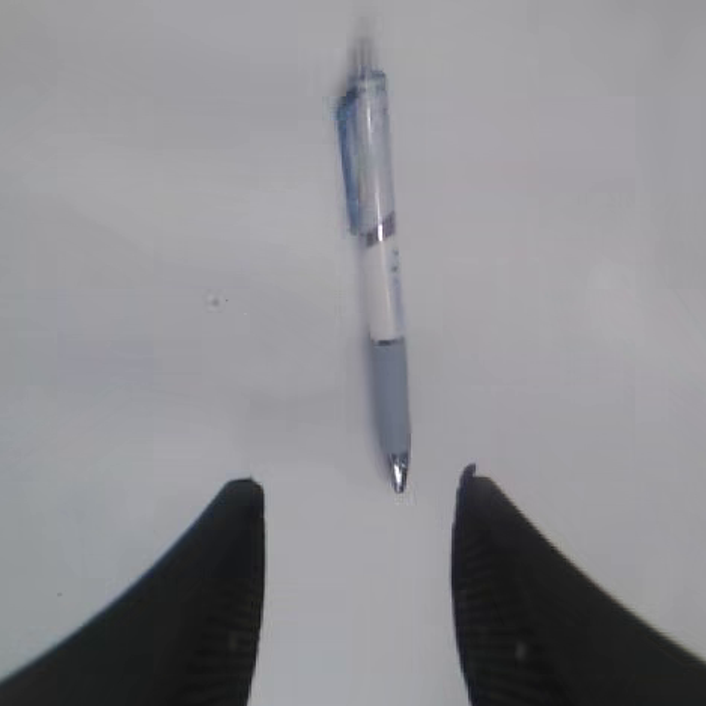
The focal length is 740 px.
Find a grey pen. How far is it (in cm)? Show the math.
Location: (362, 112)
Edge pixels: (357, 46), (389, 466)
Size in the image = √((389 - 357)² + (466 - 46)²) = 421 px
Actual size ≈ 13.8 cm
Distance from the camera = focal length · actual size / size in the image = 740 · 13.8 / 421 = 24.3 cm
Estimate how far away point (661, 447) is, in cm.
27.7
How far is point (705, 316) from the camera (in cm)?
26.9
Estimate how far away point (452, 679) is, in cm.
28.2
